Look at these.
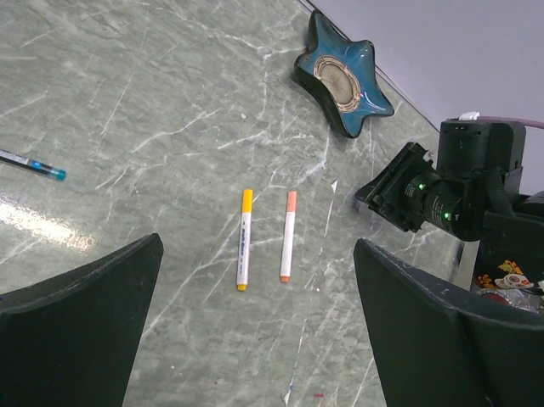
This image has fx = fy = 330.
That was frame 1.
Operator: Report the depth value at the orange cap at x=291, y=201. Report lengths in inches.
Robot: 17.9 inches
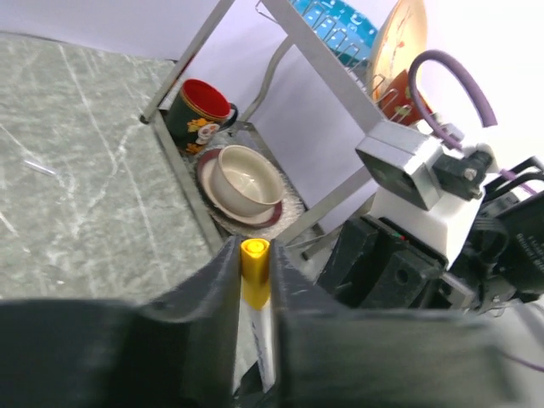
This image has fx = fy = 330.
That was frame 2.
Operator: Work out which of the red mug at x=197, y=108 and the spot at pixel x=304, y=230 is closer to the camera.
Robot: the spot at pixel x=304, y=230
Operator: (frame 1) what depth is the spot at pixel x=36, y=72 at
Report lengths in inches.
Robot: 12.6 inches
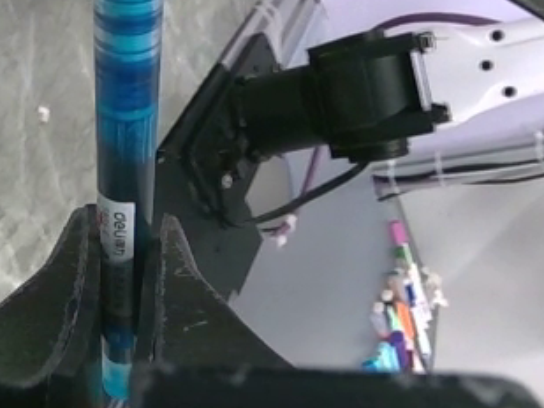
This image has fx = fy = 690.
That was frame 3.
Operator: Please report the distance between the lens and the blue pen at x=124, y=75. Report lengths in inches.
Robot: 3.6 inches
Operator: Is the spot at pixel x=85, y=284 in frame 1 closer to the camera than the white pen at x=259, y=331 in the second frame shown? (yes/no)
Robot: yes
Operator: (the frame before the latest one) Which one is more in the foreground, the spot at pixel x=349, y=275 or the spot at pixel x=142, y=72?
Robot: the spot at pixel x=349, y=275
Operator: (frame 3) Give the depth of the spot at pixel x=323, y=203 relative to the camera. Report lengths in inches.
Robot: 27.3 inches
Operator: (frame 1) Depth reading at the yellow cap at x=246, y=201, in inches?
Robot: 16.4 inches
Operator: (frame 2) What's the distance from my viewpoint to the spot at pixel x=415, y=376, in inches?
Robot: 1.2 inches
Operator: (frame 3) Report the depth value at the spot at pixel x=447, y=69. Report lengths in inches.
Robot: 17.7 inches
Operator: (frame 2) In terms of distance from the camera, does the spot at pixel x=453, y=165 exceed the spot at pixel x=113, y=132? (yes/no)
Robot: no
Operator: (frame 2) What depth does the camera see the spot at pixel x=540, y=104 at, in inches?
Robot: 22.4 inches
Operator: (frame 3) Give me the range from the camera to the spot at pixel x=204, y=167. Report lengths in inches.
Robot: 18.5 inches
